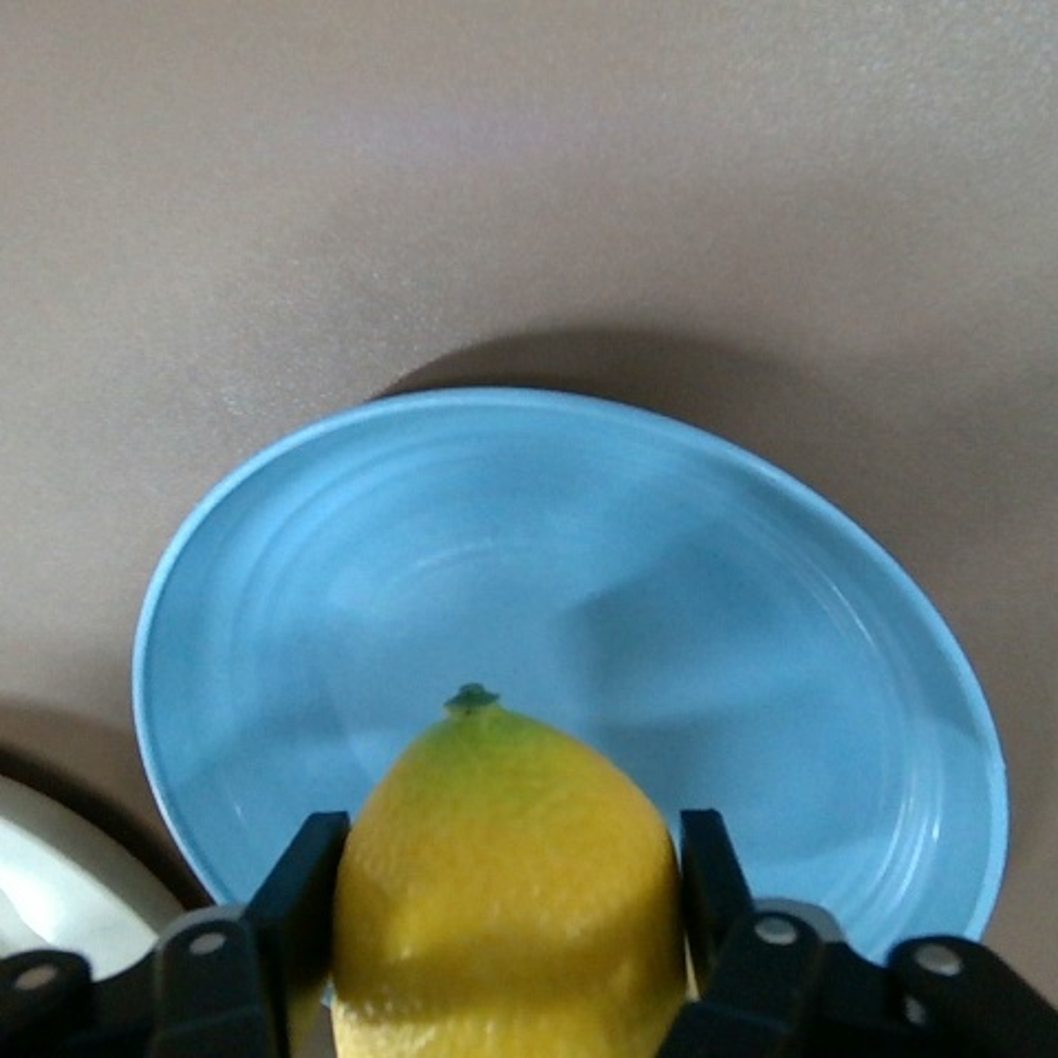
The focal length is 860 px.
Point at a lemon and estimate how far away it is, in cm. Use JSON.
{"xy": [501, 895], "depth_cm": 11.6}
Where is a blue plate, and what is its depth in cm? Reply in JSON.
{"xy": [743, 574], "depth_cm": 17.8}
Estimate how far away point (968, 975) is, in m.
0.100
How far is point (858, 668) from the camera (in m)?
0.178
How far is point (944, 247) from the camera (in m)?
0.156
